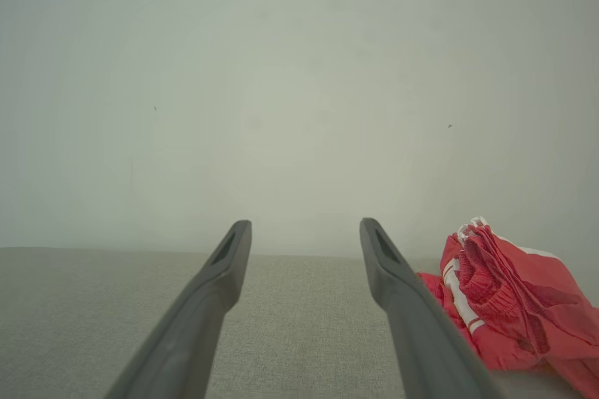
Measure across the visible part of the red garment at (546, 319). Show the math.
Actual span: about 9.9 cm
Edges: (494, 369), (579, 289)
Apparent span = sqrt((579 - 494)^2 + (369 - 289)^2) = 117 px
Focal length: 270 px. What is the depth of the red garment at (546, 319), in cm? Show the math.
Distance = focal length * actual span / apparent span = 270 * 9.9 / 117 = 22.8 cm
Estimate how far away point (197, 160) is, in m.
0.575
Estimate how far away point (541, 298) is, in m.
0.227
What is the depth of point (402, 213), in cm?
57.2
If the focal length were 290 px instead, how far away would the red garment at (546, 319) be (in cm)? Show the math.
Distance = focal length * actual span / apparent span = 290 * 9.9 / 117 = 24.5 cm
